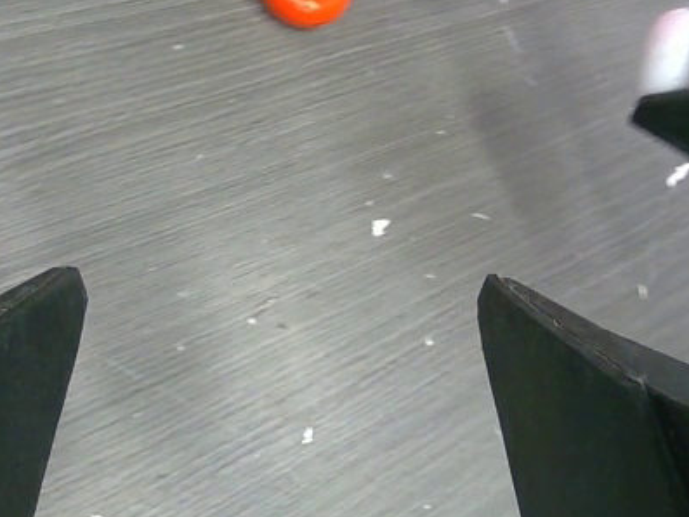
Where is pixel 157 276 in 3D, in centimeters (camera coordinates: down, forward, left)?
(0.8, 28.8, 8.1)

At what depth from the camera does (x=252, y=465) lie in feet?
0.978

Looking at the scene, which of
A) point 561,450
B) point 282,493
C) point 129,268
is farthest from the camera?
point 282,493

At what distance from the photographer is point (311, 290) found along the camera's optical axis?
32.1cm

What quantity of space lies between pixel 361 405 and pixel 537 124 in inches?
7.73

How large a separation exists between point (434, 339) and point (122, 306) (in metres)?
0.156

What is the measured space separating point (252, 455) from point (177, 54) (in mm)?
183

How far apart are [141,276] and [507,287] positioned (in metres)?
0.189

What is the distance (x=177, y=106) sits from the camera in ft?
0.988

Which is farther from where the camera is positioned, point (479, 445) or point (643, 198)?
point (643, 198)

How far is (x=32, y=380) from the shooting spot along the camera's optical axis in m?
0.117

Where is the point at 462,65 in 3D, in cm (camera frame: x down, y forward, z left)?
(-10.9, 38.2, -6.6)

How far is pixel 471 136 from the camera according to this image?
379mm

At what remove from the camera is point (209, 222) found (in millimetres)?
302

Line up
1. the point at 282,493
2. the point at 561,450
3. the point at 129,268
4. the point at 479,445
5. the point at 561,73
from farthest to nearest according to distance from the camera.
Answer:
the point at 561,73
the point at 479,445
the point at 282,493
the point at 129,268
the point at 561,450

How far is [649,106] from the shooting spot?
27.9cm

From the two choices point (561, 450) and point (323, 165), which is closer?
point (561, 450)

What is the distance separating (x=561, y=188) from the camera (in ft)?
1.329

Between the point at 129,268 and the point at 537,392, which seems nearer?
the point at 537,392

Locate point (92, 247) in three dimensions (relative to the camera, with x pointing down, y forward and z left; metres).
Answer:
(-0.005, 0.276, 0.105)

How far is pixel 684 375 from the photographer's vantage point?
9.5 cm

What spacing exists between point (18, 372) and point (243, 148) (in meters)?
0.215

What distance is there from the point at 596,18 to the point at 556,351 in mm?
391
